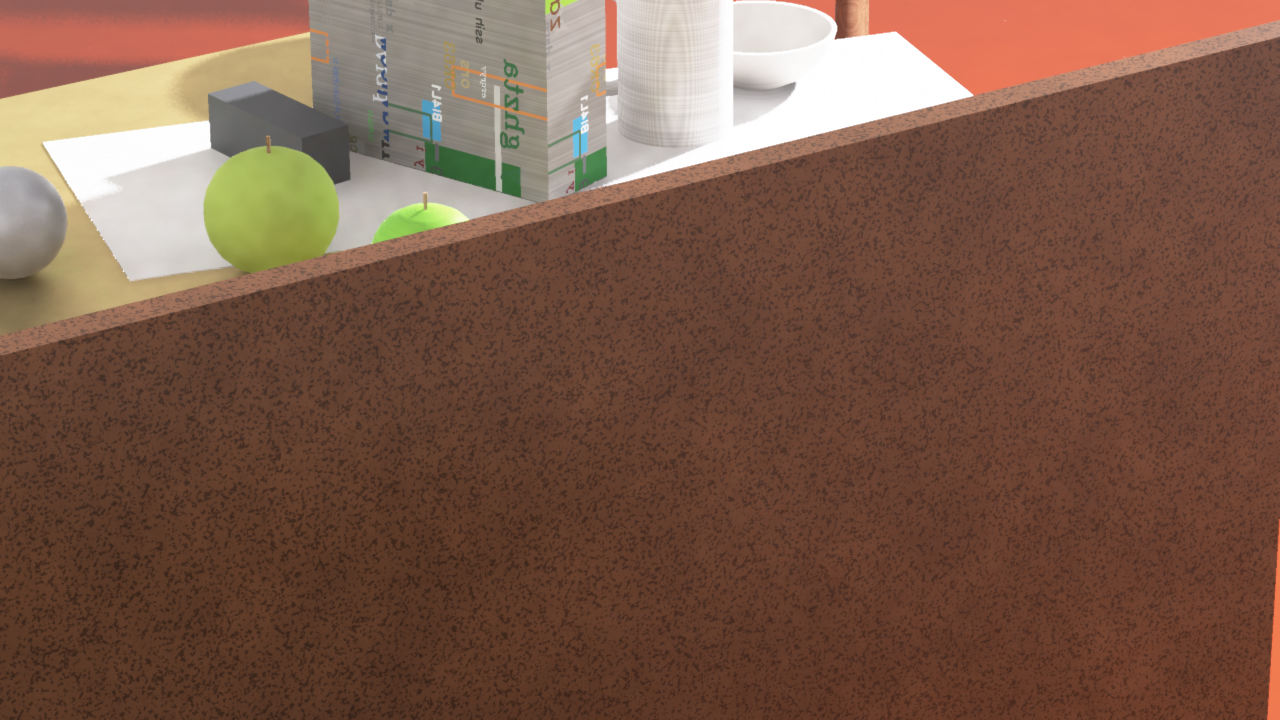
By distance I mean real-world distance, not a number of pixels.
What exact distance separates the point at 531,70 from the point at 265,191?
0.667ft

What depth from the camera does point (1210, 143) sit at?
221.2cm

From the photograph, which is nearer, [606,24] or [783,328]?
[783,328]

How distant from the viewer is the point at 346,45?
2.66m

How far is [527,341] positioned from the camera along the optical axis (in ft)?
6.59

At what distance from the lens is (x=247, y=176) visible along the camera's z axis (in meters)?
2.47

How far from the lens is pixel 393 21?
2633 millimetres

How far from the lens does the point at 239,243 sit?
2.48m

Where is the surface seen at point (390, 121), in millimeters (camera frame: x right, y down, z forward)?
(-156, -149, 2664)

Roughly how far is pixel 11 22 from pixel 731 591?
9.720 ft

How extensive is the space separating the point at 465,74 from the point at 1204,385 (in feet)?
1.85

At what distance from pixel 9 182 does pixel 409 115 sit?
0.942ft

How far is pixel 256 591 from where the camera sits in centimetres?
197.2

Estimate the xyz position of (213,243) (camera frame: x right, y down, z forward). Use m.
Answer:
(-0.250, -0.068, 2.494)

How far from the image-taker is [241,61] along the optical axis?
2.85 m

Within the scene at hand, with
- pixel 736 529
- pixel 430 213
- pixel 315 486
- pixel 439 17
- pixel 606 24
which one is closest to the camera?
pixel 315 486

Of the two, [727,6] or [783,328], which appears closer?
[783,328]
